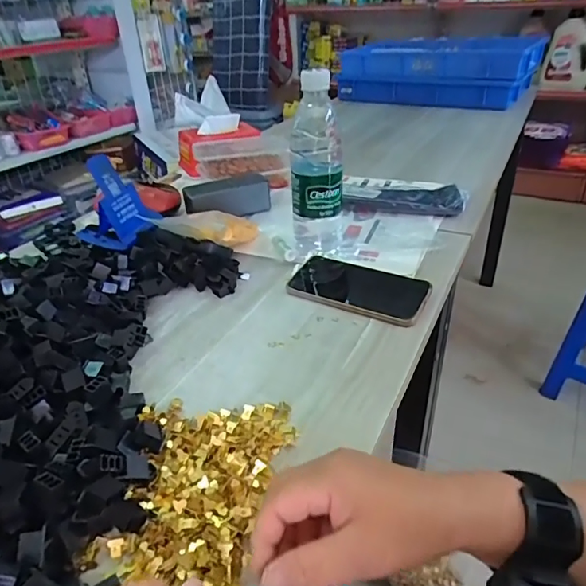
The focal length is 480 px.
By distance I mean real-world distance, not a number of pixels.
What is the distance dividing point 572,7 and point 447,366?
129.8 cm

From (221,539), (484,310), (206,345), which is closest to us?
(221,539)

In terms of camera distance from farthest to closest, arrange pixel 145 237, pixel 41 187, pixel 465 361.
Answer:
pixel 41 187
pixel 465 361
pixel 145 237

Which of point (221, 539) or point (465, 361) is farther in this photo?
point (465, 361)

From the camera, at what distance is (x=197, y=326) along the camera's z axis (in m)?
0.531

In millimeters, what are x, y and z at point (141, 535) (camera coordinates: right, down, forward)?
(-100, 161, 319)

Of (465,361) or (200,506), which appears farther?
(465,361)

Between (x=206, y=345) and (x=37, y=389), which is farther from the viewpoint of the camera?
(x=206, y=345)

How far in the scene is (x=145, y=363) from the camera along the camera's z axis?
48.4 cm

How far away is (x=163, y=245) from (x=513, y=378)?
1.238 m

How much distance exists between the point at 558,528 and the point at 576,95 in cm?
232.1

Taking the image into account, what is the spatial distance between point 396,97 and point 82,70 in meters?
1.584

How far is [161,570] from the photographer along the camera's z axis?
0.301m

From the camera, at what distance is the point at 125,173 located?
2228 millimetres

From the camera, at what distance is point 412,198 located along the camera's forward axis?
0.736m

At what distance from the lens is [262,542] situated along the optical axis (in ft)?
0.921

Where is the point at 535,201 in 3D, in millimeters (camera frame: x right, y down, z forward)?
(1180, -444, 2345)

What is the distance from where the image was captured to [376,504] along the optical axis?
277 mm

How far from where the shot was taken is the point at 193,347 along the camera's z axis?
496mm

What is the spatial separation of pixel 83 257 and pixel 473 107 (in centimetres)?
108.5

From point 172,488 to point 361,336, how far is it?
241 mm

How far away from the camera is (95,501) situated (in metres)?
0.322

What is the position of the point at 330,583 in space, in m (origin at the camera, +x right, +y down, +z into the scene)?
(0.020, 0.161, 0.267)
